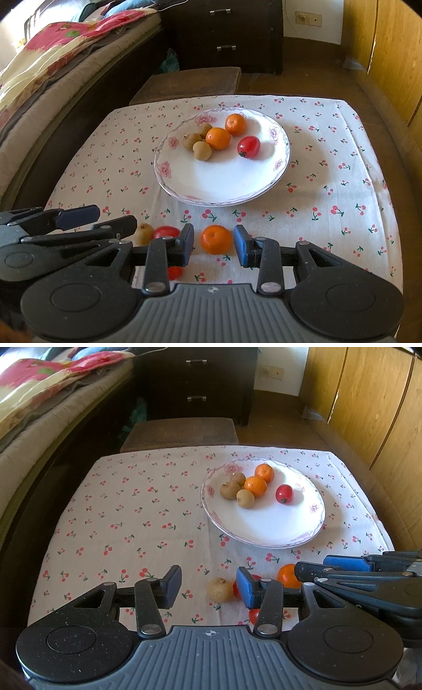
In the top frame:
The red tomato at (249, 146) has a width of 3 cm.
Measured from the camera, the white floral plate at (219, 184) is 26 cm away.
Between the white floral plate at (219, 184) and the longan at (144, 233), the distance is 11 cm.
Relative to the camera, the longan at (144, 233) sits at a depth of 22 cm.
